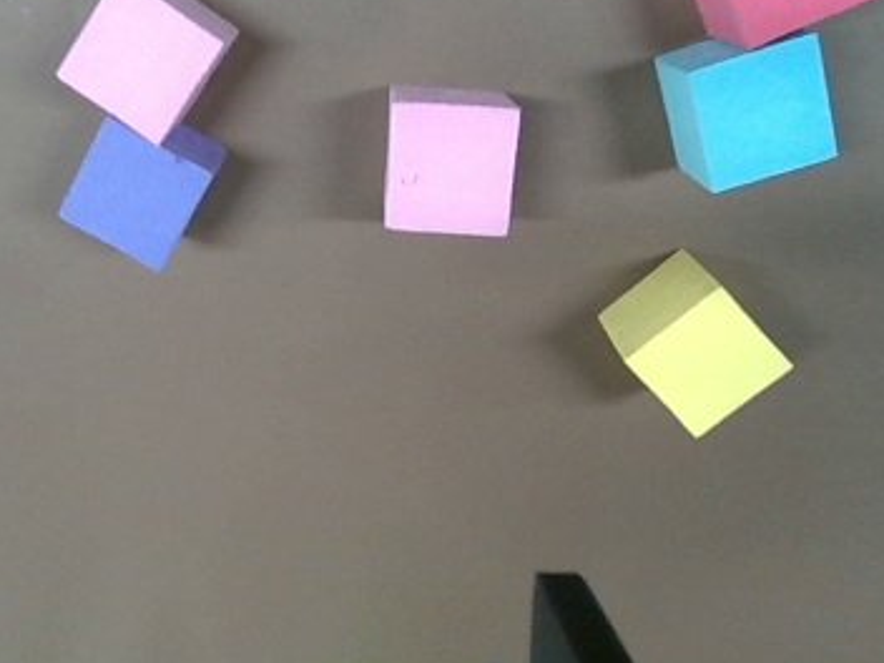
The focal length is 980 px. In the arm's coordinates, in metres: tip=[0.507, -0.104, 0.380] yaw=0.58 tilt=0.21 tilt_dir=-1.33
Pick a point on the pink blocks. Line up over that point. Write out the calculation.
Pink blocks: pixel (149, 51)
Going straight down, the gripper lands at: (337, 172)
Gap right in the image: about -0.085 m
Gap up in the image: about 0.070 m
Image right, in the arm's axes = (cos(yaw), sin(yaw)) = (cos(0.58), sin(0.58)) = (0.836, 0.548)
Image up, in the arm's axes = (-sin(yaw), cos(yaw)) = (-0.548, 0.836)
Move = gap right * image right + gap up * image up = -0.085 * (0.836, 0.548) + 0.070 * (-0.548, 0.836) = (-0.109, 0.012) m
New position = tip + move = (0.507, -0.104) + (-0.109, 0.012) = (0.398, -0.092) m
Distance to move = sqrt((-0.109)^2 + 0.012^2) = 0.110 m
Lined up before moving (within 0.02 m)? 0.110 >= 0.02, so no
